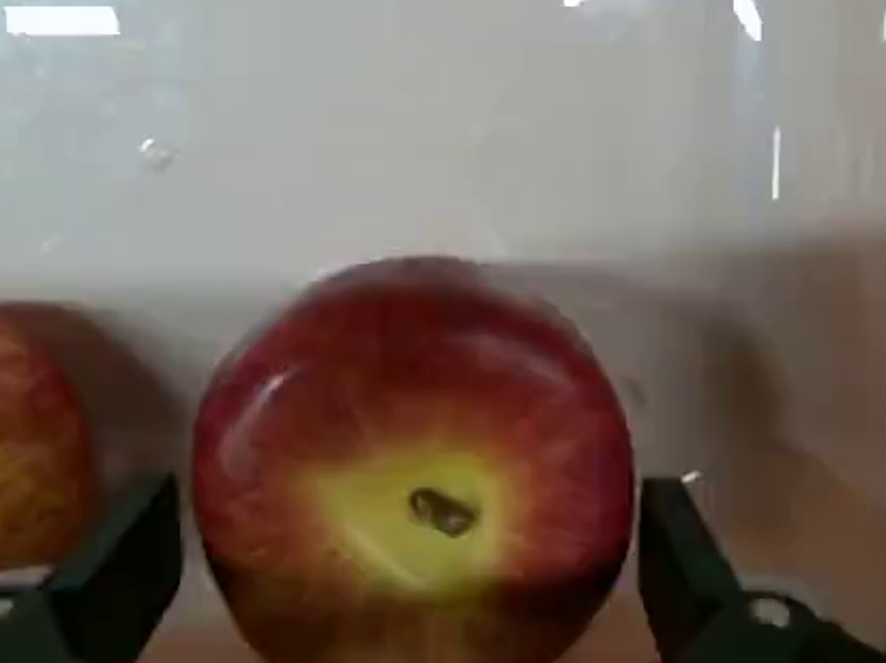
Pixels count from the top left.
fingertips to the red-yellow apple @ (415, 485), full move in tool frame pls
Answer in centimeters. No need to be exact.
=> Move 0 centimeters to the right, 2 centimeters up and 4 centimeters back.
